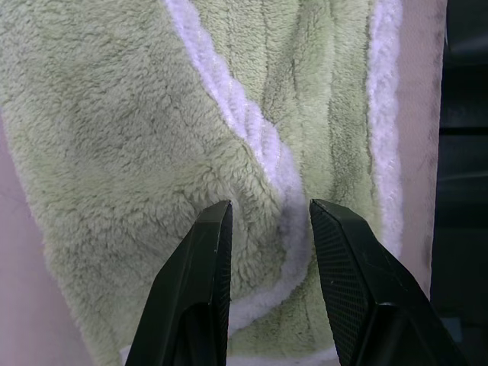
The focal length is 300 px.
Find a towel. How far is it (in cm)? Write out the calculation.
Location: (149, 110)
Edge pixels: (22, 183), (399, 183)
Apparent size = 399 - 22 = 377 px
Real size ≈ 13.1 cm
Depth = focal length * real size / apparent size = 300 * 13.1 / 377 = 10.4 cm
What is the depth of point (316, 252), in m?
0.10
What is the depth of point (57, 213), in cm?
10.7
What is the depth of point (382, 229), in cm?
9.7
